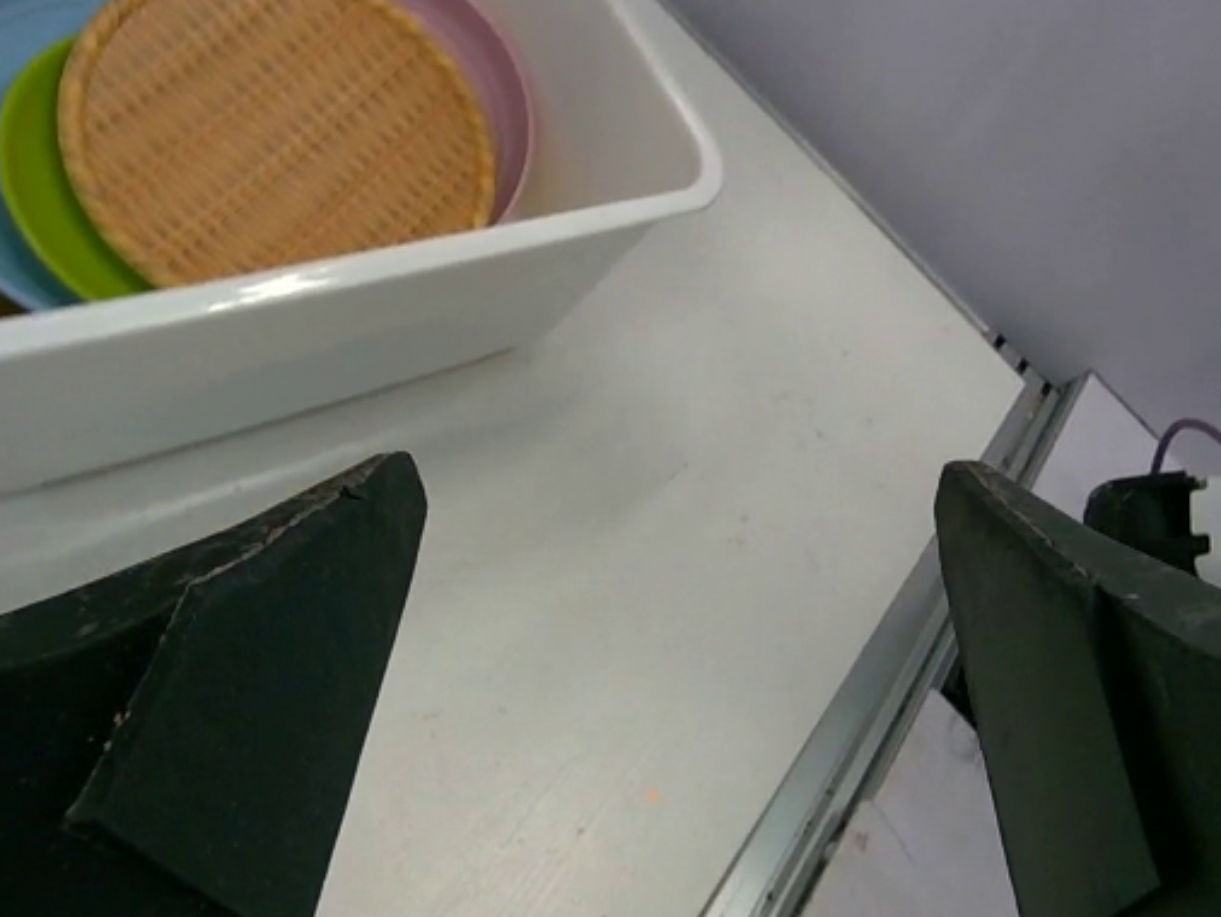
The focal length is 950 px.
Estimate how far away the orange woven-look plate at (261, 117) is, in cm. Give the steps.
Physical size ≈ 17.2 cm
Edge pixels: (60, 147), (456, 69)
Apparent size = √((456 − 60)² + (147 − 69)²) = 404 px
Distance = focal length × physical size ÷ apparent size = 950 × 17.2 ÷ 404 = 40.4 cm
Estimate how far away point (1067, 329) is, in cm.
84.2
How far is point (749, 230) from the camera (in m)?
0.72
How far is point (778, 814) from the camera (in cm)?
48.7
